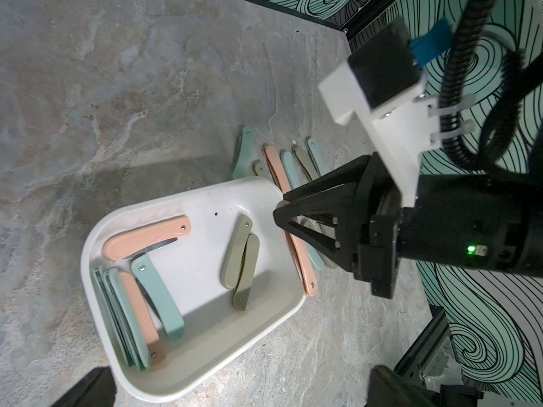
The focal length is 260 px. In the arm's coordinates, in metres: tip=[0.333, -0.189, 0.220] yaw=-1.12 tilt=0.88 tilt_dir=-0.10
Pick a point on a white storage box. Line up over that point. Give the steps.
White storage box: at (189, 384)
Going straight down, the gripper lands at: (134, 332)
Gap right in the image ≈ 0.044 m
Gap up in the image ≈ -0.041 m
Image right, in the arm's axes = (cos(yaw), sin(yaw)) = (cos(-1.12), sin(-1.12)) = (0.436, -0.900)
Image up, in the arm's axes = (-sin(yaw), cos(yaw)) = (0.900, 0.436)
Move = gap right * image right + gap up * image up = 0.044 * (0.436, -0.900) + (-0.041) * (0.900, 0.436) = (-0.018, -0.057) m
New position = tip + move = (0.333, -0.189) + (-0.018, -0.057) = (0.315, -0.246) m
Distance to move = sqrt((-0.018)^2 + (-0.057)^2) = 0.060 m
Lined up to begin with (within 0.02 m)? 0.060 >= 0.02, so no
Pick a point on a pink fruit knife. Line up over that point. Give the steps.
Pink fruit knife: at (302, 259)
Going straight down, the gripper lands at: (134, 332)
Gap right in the image ≈ 0.198 m
Gap up in the image ≈ 0.075 m
Image right, in the arm's axes = (cos(yaw), sin(yaw)) = (cos(-1.12), sin(-1.12)) = (0.436, -0.900)
Image up, in the arm's axes = (-sin(yaw), cos(yaw)) = (0.900, 0.436)
Move = gap right * image right + gap up * image up = 0.198 * (0.436, -0.900) + 0.075 * (0.900, 0.436) = (0.154, -0.146) m
New position = tip + move = (0.333, -0.189) + (0.154, -0.146) = (0.487, -0.335) m
Distance to move = sqrt(0.154^2 + (-0.146)^2) = 0.212 m
Lined up to begin with (within 0.02 m)? 0.212 >= 0.02, so no
